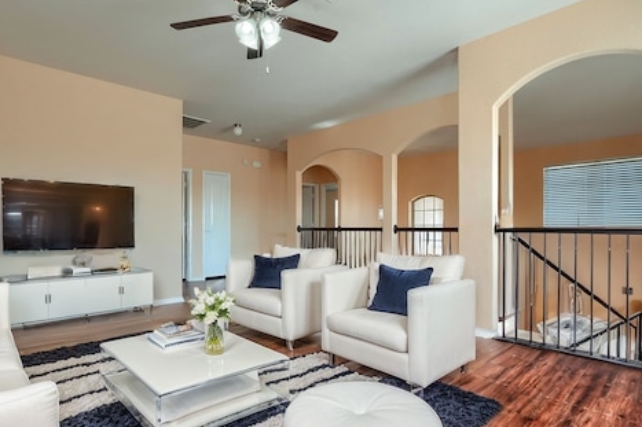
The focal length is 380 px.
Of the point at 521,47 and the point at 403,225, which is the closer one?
the point at 521,47

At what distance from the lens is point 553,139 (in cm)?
686

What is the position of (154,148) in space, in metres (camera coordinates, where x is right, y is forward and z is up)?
(-2.15, 4.74, 0.82)

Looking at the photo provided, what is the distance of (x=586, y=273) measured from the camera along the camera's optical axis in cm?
692

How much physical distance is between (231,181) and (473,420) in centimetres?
625

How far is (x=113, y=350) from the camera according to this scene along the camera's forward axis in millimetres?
2063

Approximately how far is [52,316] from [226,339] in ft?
7.85

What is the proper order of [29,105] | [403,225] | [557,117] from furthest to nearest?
[403,225], [557,117], [29,105]

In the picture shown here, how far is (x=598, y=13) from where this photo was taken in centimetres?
298

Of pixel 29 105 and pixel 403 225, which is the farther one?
pixel 403 225

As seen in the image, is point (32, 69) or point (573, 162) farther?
point (573, 162)

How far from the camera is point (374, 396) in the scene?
4.80ft

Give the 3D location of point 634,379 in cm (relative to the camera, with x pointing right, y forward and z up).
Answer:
(208, 260, -112)

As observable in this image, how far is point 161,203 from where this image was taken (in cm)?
480

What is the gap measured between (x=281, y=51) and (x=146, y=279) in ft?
9.50

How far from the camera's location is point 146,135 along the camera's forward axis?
4.67 metres

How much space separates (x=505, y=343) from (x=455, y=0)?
2809mm

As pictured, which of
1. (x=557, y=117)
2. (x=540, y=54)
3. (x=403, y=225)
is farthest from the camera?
(x=403, y=225)

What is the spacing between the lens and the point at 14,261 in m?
3.69

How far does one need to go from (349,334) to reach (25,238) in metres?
3.44

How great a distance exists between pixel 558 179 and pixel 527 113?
2515 mm

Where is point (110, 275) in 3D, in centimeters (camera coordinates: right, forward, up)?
(-231, 395, -68)

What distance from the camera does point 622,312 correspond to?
21.1ft
